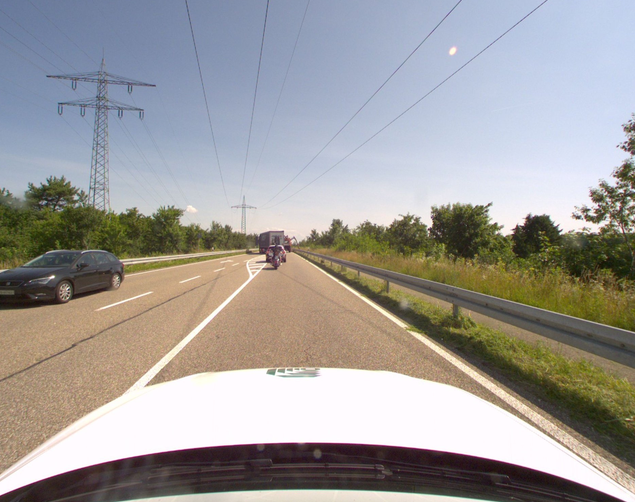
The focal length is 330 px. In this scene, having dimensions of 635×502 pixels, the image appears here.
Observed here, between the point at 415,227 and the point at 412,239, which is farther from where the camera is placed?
the point at 415,227

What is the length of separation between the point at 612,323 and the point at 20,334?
10.8 m

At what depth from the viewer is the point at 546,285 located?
9.72 meters

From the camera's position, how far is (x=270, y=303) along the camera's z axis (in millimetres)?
8580

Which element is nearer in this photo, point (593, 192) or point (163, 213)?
point (593, 192)

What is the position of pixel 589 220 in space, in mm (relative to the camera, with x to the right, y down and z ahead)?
(14030, -1584, 18485)

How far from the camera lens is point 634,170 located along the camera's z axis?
14349 mm

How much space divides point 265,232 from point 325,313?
179 feet

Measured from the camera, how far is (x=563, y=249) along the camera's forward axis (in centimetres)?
1234

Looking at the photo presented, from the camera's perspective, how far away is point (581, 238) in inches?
468

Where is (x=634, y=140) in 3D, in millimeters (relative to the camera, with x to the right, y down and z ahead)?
(12523, -4377, 14225)

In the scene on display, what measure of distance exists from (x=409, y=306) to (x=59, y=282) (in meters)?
9.31

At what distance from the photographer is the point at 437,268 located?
47.6 feet

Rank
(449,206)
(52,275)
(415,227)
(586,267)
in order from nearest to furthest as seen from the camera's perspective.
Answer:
(52,275), (586,267), (449,206), (415,227)

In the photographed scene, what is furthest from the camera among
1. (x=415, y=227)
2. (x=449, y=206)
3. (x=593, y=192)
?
(x=415, y=227)

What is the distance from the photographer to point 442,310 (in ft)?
23.2

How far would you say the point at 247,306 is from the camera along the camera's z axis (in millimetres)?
8058

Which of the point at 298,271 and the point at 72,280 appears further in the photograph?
the point at 298,271

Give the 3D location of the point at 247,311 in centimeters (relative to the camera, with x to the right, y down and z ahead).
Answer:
(-168, 140, 763)

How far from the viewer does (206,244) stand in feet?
195

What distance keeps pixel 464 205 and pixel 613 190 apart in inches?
489

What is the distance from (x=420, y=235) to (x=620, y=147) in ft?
86.3

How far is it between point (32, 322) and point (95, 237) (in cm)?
2349
